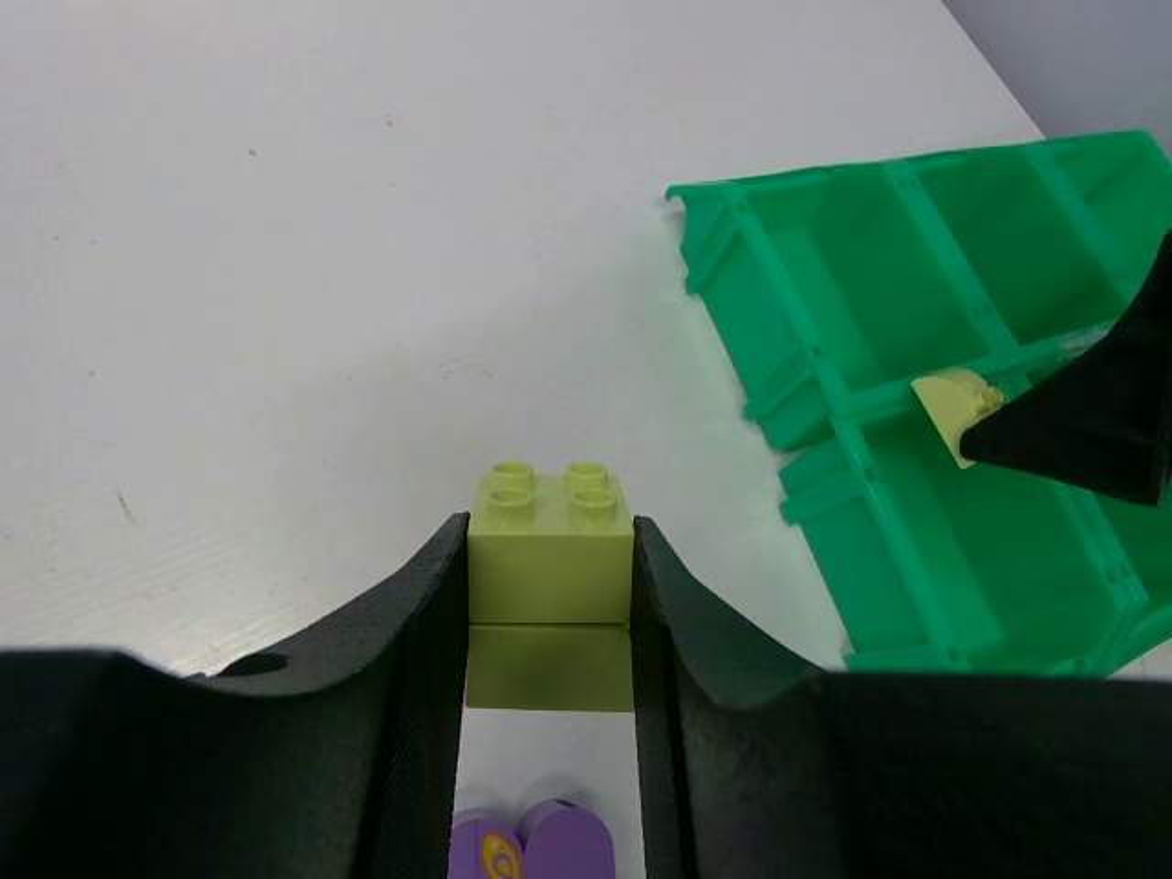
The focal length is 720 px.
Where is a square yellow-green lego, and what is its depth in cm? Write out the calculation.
Pixel: (552, 539)
Edge pixels: (469, 542), (632, 542)
Size in pixels = 632 - 469 = 163 px
Real size ≈ 3.0 cm
Depth = focal length · real size / size in pixels = 720 · 3.0 / 163 = 13.3 cm
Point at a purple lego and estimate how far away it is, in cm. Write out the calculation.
Pixel: (568, 841)
Edge pixels: (520, 839), (610, 839)
Size in pixels = 610 - 520 = 90 px
Real size ≈ 3.8 cm
Depth = focal length · real size / size in pixels = 720 · 3.8 / 90 = 30.4 cm
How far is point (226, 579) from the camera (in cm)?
32.1
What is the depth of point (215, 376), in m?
0.351
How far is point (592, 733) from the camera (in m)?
0.341
